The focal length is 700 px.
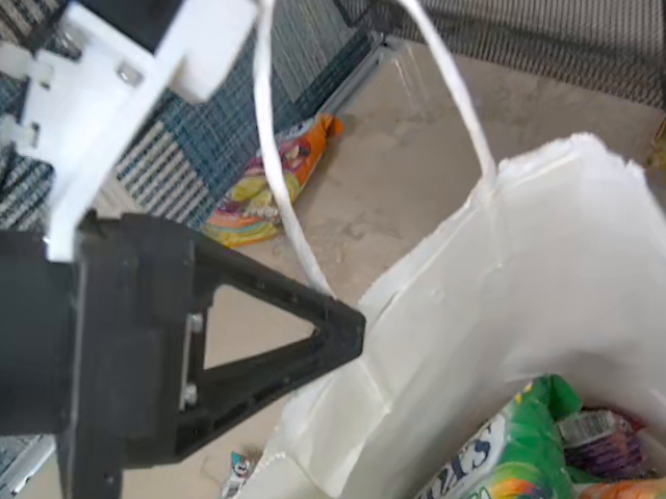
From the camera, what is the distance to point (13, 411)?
18.3cm

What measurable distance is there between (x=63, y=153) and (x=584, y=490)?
0.26 m

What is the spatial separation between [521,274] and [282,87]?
54.9 cm

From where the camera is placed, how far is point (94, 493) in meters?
0.17

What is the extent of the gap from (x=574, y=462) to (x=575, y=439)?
0.01 m

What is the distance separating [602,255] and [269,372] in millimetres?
147

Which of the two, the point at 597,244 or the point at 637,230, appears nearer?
the point at 637,230

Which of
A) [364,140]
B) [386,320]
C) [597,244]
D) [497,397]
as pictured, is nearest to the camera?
[386,320]

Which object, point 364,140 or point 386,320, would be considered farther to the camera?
point 364,140

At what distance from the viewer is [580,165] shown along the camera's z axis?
264 millimetres

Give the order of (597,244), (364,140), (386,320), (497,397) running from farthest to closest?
(364,140) > (497,397) > (597,244) > (386,320)

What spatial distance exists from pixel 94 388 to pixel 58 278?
0.04 m

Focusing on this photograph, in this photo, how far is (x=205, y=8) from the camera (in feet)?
0.66

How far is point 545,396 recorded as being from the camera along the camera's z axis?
0.32m

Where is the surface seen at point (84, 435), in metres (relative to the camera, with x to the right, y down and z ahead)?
(-0.061, 0.042, 0.169)

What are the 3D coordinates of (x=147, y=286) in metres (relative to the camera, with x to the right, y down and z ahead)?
(-0.047, 0.009, 0.174)

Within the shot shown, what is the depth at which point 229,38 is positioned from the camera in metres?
0.20

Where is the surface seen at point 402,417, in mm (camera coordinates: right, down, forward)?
(29, 67, 301)

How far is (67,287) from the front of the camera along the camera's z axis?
0.19 metres

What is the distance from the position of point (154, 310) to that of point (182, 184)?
585mm

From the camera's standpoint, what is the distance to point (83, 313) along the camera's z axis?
6.49 inches

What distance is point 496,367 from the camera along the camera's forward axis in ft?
1.13
